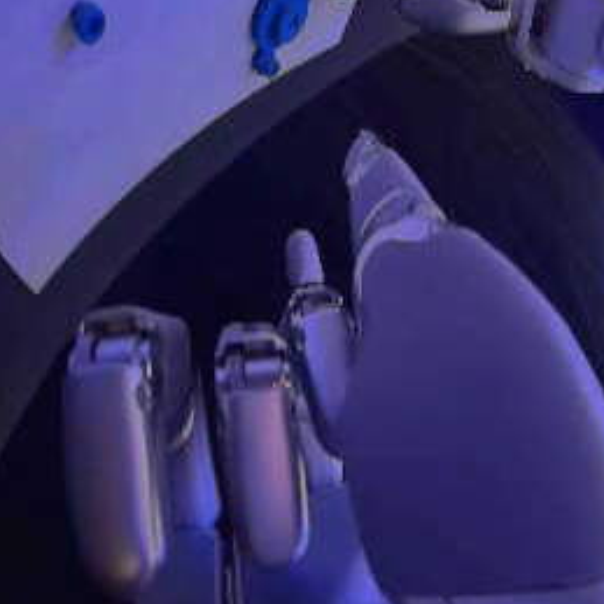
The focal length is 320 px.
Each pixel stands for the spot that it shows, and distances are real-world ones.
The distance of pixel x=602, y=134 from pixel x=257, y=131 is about 3050 mm.
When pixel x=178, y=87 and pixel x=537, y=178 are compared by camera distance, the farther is pixel x=537, y=178.
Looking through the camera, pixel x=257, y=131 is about 386 mm away.
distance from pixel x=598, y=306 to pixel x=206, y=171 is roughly 1674 mm
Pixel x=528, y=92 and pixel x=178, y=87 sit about 2201 mm from each other.
